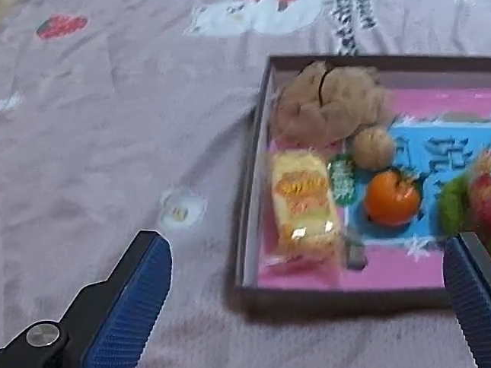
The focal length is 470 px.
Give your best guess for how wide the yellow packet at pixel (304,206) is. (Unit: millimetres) 39 millimetres
